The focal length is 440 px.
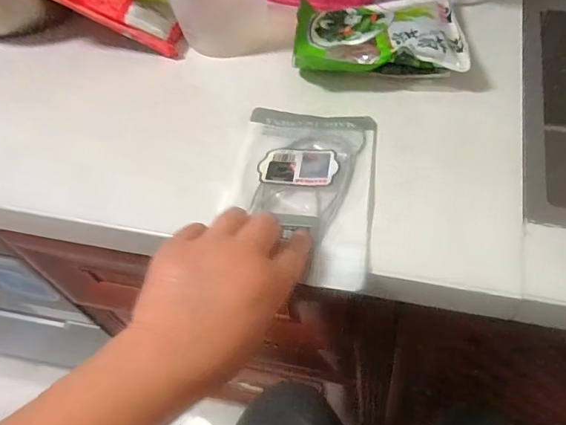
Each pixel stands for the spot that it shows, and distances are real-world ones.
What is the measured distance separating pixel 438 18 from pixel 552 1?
227mm

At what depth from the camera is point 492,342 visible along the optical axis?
496 mm

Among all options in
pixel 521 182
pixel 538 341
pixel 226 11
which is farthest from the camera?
pixel 226 11

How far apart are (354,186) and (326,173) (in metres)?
0.030

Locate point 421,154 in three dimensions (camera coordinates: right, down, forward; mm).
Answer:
(145, -59, 439)

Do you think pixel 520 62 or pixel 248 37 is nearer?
pixel 520 62

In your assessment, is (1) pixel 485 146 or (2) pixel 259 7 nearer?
(1) pixel 485 146

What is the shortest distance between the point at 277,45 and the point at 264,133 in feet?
0.650

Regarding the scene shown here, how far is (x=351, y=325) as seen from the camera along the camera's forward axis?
2.092ft

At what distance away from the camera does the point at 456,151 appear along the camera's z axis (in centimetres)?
43.3

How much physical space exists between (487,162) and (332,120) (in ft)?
0.548

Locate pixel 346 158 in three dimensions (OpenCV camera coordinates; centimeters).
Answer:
(6.5, -5.2, 42.9)

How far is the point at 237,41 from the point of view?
600 millimetres

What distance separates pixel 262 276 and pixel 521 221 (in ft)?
0.771

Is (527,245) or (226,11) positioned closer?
(527,245)

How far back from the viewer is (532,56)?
1.664 feet

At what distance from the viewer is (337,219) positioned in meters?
0.389

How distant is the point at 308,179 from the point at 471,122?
19.1 centimetres

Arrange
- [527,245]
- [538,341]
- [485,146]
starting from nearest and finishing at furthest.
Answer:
[527,245] → [485,146] → [538,341]

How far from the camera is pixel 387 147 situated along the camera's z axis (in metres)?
0.446

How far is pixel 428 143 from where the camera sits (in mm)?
446

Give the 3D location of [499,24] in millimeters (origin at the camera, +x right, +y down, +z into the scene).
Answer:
(287, -247, 553)

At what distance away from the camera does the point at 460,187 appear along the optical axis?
0.406 metres
